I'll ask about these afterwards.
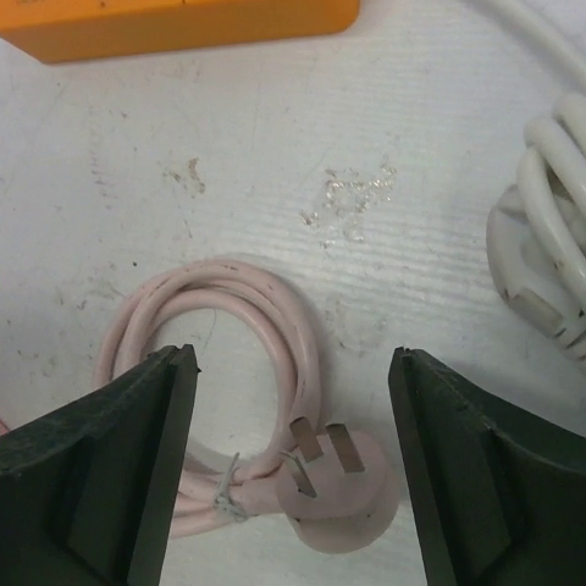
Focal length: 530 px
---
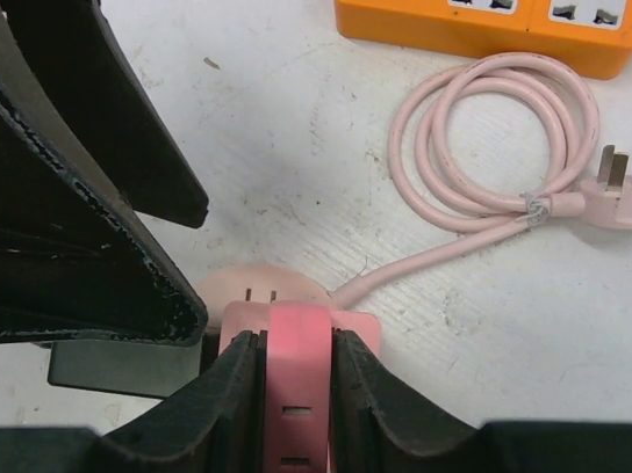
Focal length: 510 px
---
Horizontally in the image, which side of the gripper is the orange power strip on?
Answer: Right.
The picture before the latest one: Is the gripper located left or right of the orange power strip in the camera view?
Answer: Right.
